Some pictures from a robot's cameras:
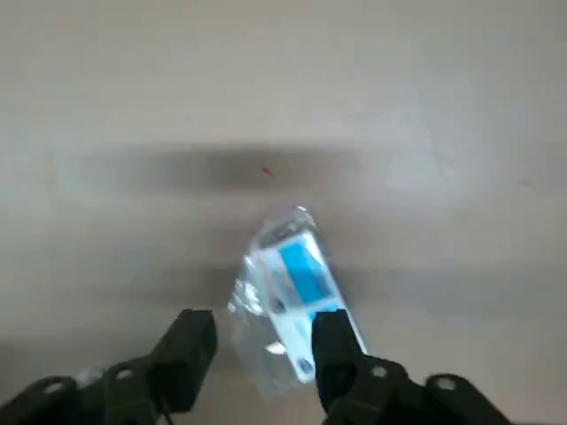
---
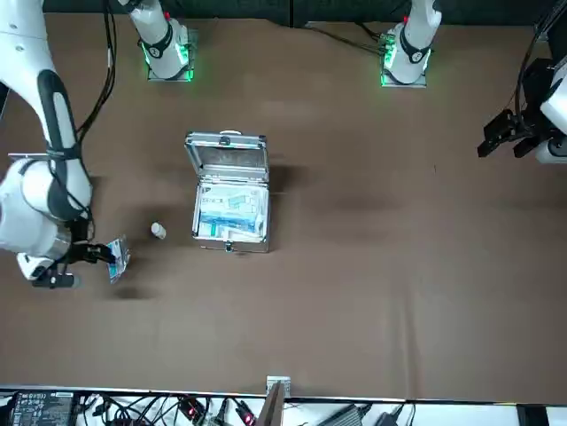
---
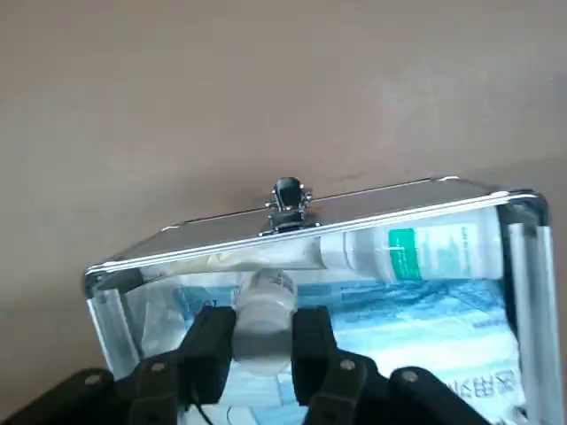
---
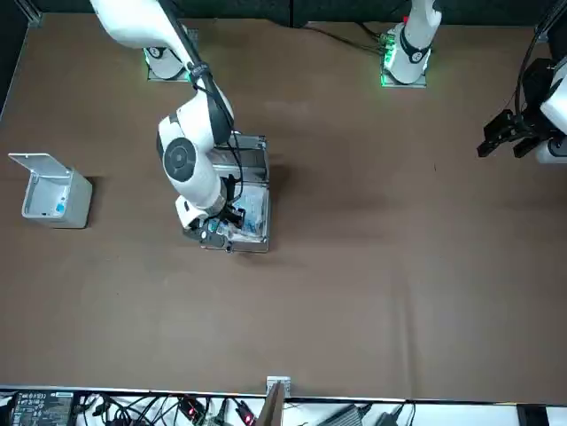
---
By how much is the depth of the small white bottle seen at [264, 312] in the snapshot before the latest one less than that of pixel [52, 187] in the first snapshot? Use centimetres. 12.2 cm
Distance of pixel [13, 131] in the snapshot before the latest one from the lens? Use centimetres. 31.3 cm
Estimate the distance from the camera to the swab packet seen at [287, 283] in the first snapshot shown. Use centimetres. 24.7 cm
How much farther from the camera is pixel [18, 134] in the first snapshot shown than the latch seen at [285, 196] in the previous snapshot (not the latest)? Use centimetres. 5.9 cm
